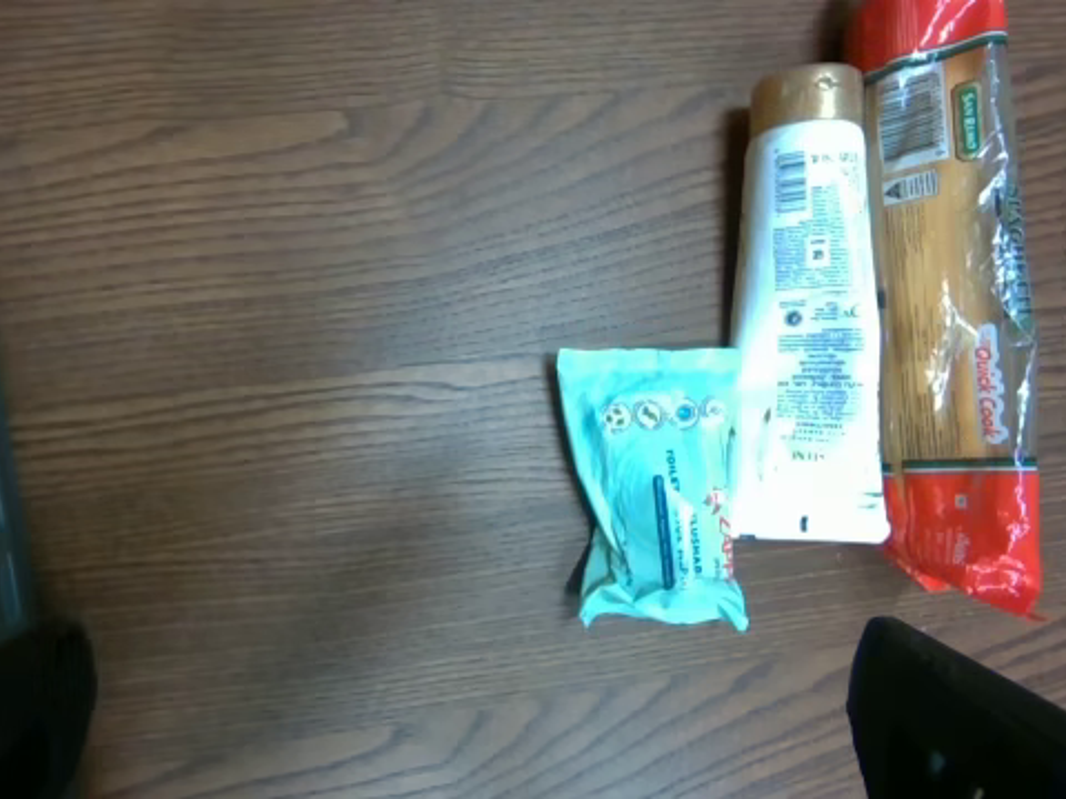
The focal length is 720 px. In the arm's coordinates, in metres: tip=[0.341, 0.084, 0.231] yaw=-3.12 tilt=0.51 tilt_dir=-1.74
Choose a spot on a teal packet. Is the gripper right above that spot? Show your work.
Teal packet: at (647, 398)
Where the gripper would land: (400, 497)
Offset right in the image ≈ 0.110 m
Offset up in the image ≈ 0.047 m
Image right, in the arm's axes = (cos(yaw), sin(yaw)) = (cos(-3.12), sin(-3.12)) = (-1.000, -0.022)
Image up, in the arm's axes = (-sin(yaw), cos(yaw)) = (0.022, -1.000)
Move = offset right × image right + offset up × image up = 0.110 × (-1.000, -0.022) + 0.047 × (0.022, -1.000) = (-0.109, -0.049) m
Goal = tip + move = (0.341, 0.084) + (-0.109, -0.049) = (0.232, 0.035) m
Length of the move = √((-0.109)² + (-0.049)²) = 0.120 m
Lined up (within 0.02 m)? 0.120 ≥ 0.02, so no
